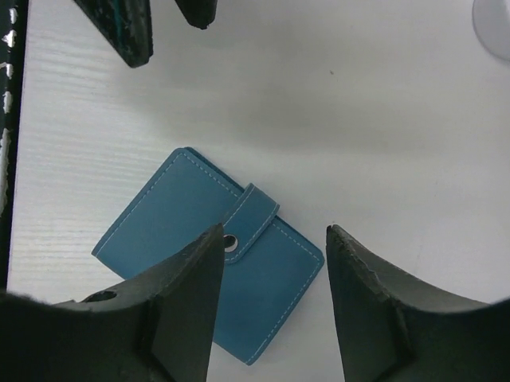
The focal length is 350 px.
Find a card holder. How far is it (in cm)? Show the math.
Pixel: (189, 199)
Endpoints: (137, 195), (295, 306)
Apparent span = sqrt((295 - 137)^2 + (306 - 195)^2) = 193 px
Real span ≈ 10.3 cm
Depth = focal length * real span / apparent span = 350 * 10.3 / 193 = 18.7 cm
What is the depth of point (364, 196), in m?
0.217
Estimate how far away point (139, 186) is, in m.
0.193
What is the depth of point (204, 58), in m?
0.200
